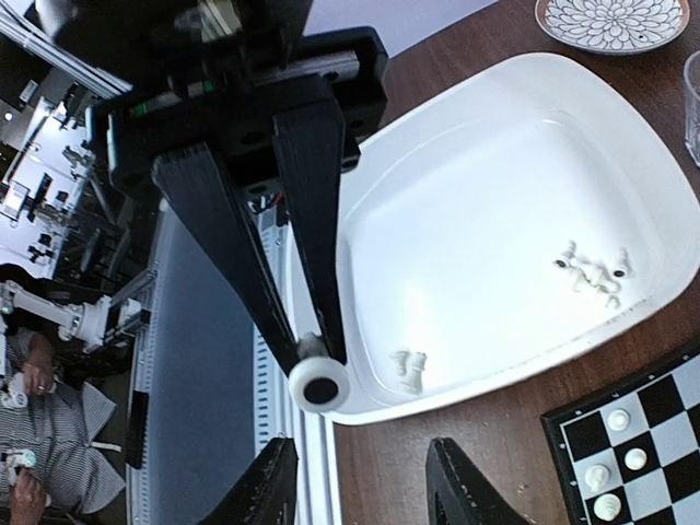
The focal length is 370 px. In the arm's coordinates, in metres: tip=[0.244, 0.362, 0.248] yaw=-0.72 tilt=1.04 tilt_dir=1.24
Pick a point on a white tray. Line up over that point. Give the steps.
White tray: at (528, 159)
Where the gripper would land: (516, 440)
Error right in the picture ≈ 0.070 m
Error up in the picture ≈ 0.263 m
Picture right, in the arm's axes = (cos(yaw), sin(yaw)) = (cos(-0.72), sin(-0.72)) = (0.752, -0.659)
Picture up, in the arm's axes = (-sin(yaw), cos(yaw)) = (0.659, 0.752)
Move = error right * picture right + error up * picture up = 0.070 * (0.752, -0.659) + 0.263 * (0.659, 0.752) = (0.226, 0.152) m
Target = tip + move = (0.244, 0.362) + (0.226, 0.152) = (0.470, 0.514) m
Distance to move = sqrt(0.226^2 + 0.152^2) = 0.272 m
Lined up before the move (within 0.02 m)? 0.272 >= 0.02, so no
